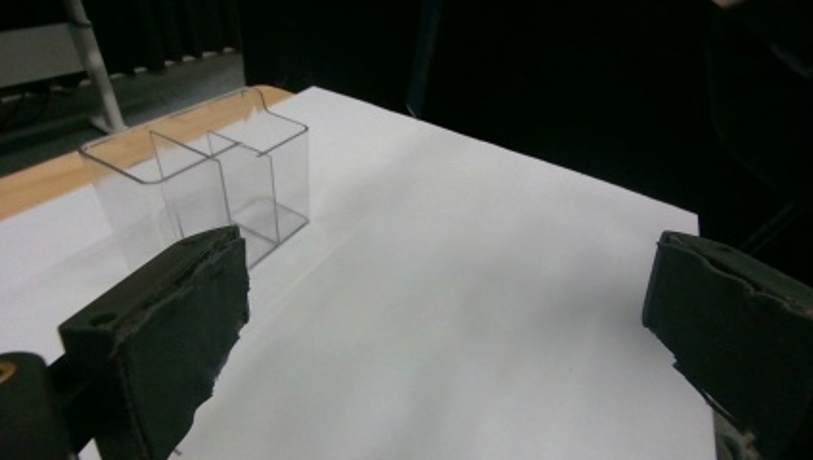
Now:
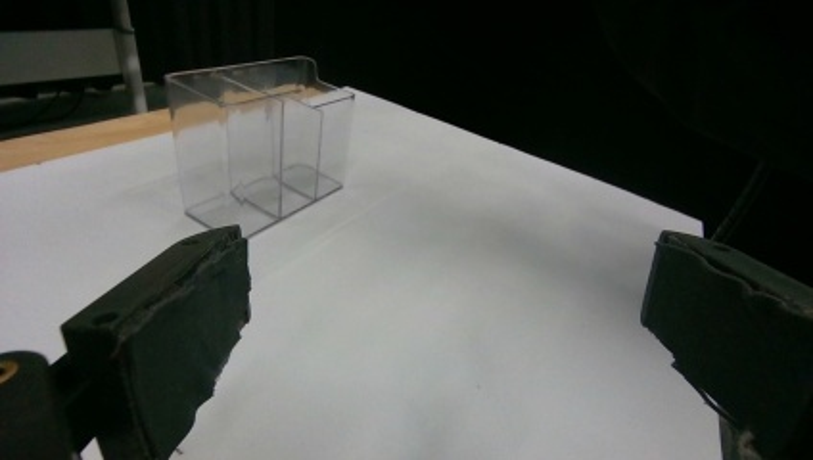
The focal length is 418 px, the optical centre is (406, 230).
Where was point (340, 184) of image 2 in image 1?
[305, 219]
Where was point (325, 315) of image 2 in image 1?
[291, 394]
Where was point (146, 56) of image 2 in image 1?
[108, 50]
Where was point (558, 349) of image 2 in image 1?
[547, 403]
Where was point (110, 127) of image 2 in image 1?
[55, 167]
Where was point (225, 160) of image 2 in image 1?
[162, 234]
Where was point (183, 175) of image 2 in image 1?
[124, 244]
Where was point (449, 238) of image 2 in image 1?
[427, 272]
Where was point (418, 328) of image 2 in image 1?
[395, 397]
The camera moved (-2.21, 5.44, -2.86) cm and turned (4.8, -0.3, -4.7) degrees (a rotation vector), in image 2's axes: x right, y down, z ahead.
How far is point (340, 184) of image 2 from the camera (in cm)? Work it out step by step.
Same point in image 1: (305, 219)
Lens distortion: small
Without the rotation = (305, 219) rotated by (-4.8, 0.3, 4.7) degrees = (307, 246)
Parallax in y = 246 − 184 = 62 px
Pixels from centre = 246 − 230 = 16 px
Depth = (focal length × move down − pixels from centre × move ahead) / parallax = (418 × 5.44 − 16 × (-2.86)) / 62 = (2273.92 − (-45.76)) / 62 = 2319.68 / 62 = 37.4 cm
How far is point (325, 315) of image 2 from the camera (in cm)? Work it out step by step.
Same point in image 1: (291, 394)
Lens distortion: small
Without the rotation = (291, 394) rotated by (-4.8, 0.3, 4.7) degrees = (274, 425)
Parallax in y = 425 − 315 = 110 px
Pixels from centre = 425 − 230 = 195 px
Depth = (focal length × move down − pixels from centre × move ahead) / parallax = (418 × 5.44 − 195 × (-2.86)) / 110 = (2273.92 − (-557.7)) / 110 = 2831.62 / 110 = 25.7 cm
